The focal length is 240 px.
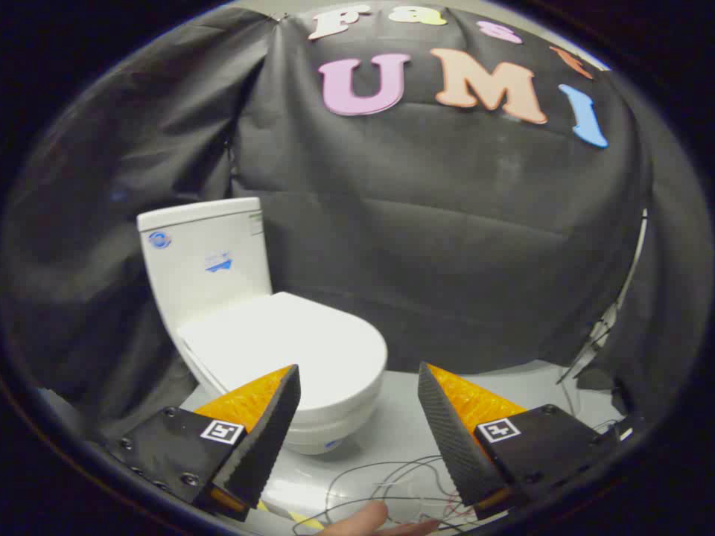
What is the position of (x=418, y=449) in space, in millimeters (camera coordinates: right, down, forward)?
(168, 581, 482)

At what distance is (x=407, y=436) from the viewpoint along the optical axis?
1.738 feet

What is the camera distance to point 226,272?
1.826ft

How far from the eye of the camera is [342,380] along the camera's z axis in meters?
0.35

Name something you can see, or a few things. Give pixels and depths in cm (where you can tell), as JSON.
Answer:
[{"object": "white toilet", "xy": [269, 327]}, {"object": "pale floor", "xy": [404, 424], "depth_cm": 57.5}, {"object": "cistern", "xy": [204, 256], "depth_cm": 49.8}]

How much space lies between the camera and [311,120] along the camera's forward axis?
2.071ft

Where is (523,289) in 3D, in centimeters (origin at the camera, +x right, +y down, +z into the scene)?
(49.6, 7.0, 60.9)

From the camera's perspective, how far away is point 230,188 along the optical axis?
29.73 inches

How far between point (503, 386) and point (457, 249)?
621 millimetres

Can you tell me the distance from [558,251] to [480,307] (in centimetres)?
31.8

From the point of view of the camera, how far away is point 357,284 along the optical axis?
0.80 meters

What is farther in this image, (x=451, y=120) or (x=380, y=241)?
(x=380, y=241)

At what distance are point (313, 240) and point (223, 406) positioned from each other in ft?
2.40

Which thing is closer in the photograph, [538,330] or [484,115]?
[484,115]

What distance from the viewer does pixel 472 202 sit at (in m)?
0.57

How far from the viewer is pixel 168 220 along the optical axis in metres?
0.40

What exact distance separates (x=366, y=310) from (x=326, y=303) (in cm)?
15.1

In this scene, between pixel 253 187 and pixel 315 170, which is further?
pixel 253 187
